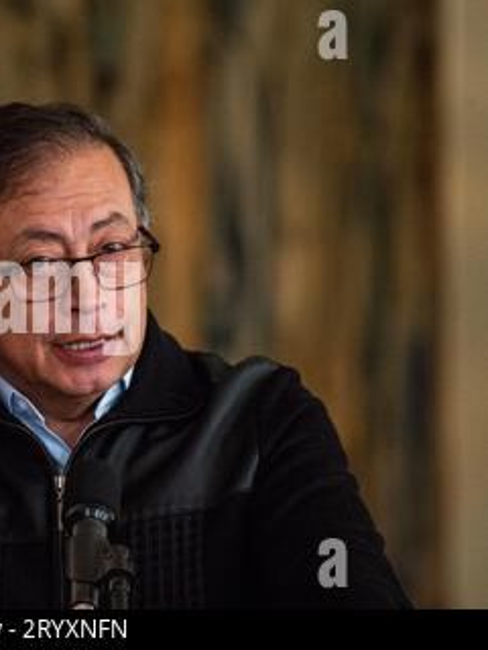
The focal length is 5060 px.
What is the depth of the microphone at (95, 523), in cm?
362.2
